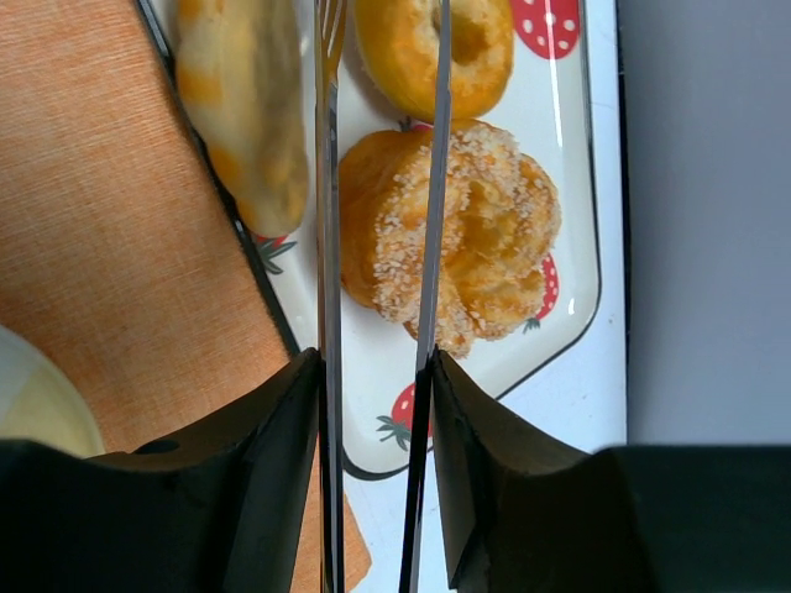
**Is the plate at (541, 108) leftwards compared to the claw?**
nope

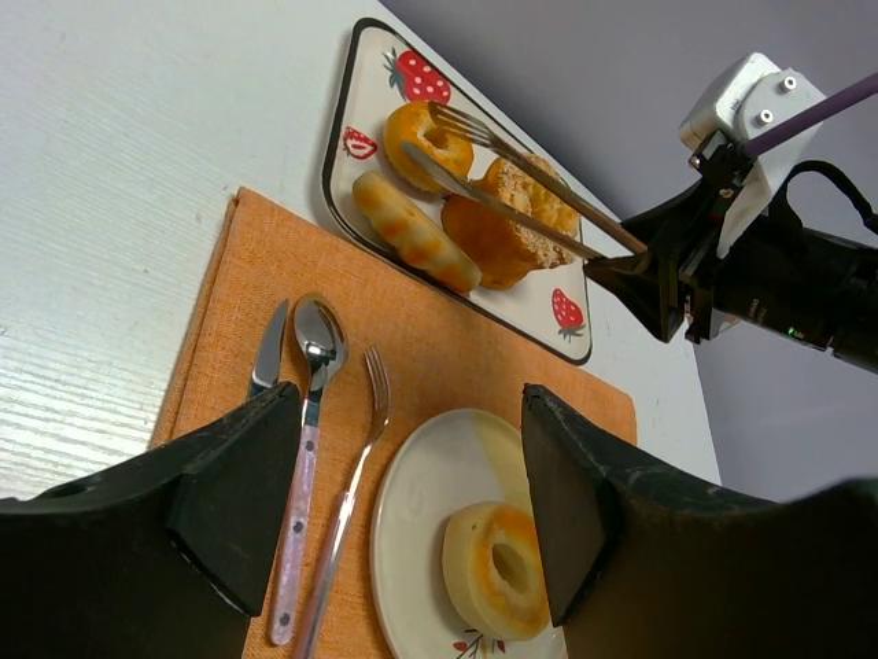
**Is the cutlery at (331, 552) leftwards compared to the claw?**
yep

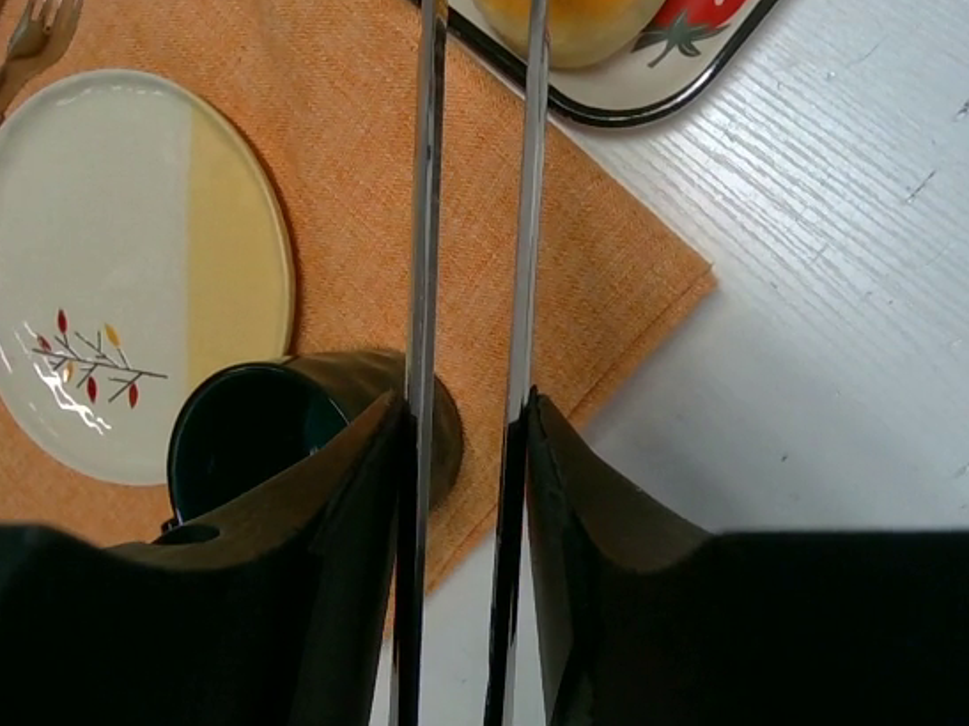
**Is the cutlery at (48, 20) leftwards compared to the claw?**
yep

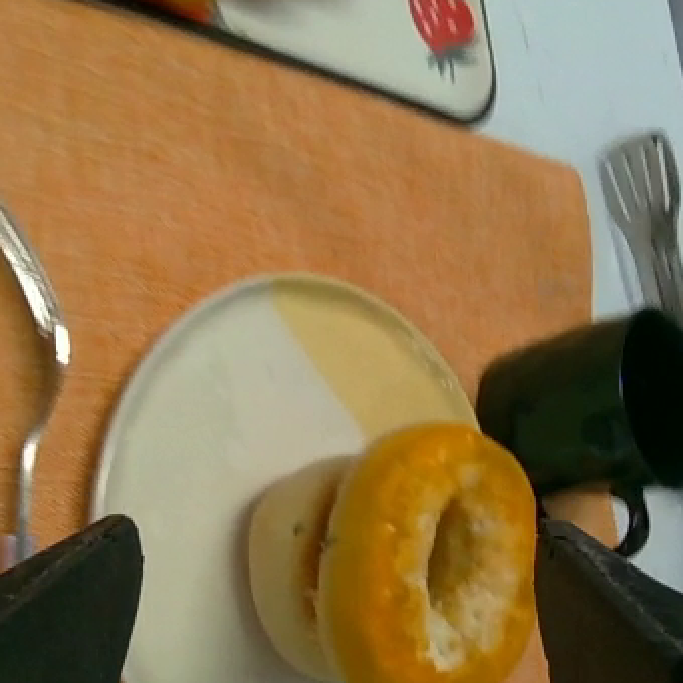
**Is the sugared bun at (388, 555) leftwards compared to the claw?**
nope

